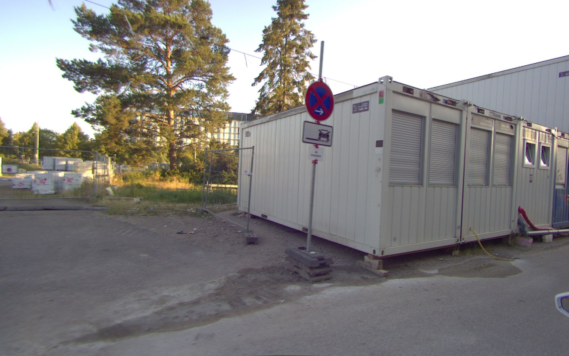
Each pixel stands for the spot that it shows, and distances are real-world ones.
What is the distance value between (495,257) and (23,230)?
9939 mm

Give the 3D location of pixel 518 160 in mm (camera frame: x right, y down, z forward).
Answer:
(6010, -486, 7575)

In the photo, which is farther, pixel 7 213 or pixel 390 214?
pixel 7 213

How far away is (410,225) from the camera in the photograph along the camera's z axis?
522cm

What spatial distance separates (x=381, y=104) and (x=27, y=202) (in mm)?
11434

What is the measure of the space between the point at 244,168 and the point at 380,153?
13.4 ft

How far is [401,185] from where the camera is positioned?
5.06 m

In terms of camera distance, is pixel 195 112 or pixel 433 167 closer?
pixel 433 167

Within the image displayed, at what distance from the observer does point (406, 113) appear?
500 centimetres

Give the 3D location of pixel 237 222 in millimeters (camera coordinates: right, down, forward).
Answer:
(-1388, 1124, 8175)

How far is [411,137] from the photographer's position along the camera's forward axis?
5143 millimetres

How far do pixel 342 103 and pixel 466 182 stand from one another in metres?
3.55

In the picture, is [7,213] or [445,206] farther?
[7,213]

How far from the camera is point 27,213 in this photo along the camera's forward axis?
746 centimetres

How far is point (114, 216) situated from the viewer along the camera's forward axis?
8.01m

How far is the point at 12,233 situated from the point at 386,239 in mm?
7065

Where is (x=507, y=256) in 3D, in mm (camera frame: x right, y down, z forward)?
(4883, 1626, 6448)

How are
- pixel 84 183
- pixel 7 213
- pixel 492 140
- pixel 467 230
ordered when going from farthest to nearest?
pixel 84 183 → pixel 7 213 → pixel 492 140 → pixel 467 230

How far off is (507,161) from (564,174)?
404 centimetres

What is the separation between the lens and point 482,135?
6.55 m

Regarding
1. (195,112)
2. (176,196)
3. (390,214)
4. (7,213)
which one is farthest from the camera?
(195,112)

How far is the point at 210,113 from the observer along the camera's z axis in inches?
828

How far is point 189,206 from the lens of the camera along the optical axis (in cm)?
1044
